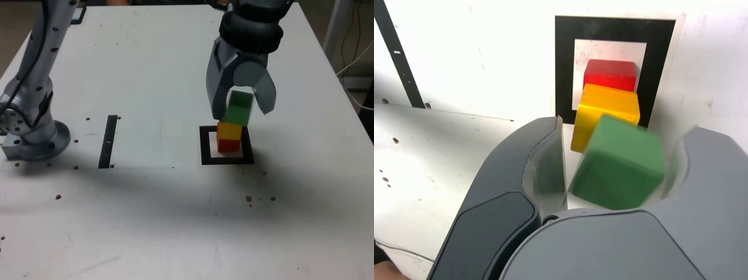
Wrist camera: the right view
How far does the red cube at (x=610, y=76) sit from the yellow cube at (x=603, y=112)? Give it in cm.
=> 4.2
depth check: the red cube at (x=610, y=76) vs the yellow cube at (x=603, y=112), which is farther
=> red cube
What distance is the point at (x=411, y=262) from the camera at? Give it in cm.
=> 60.4
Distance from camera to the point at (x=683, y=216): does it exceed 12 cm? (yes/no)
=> no
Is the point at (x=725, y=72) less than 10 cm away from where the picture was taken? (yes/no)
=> no
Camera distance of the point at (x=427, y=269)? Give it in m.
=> 0.605
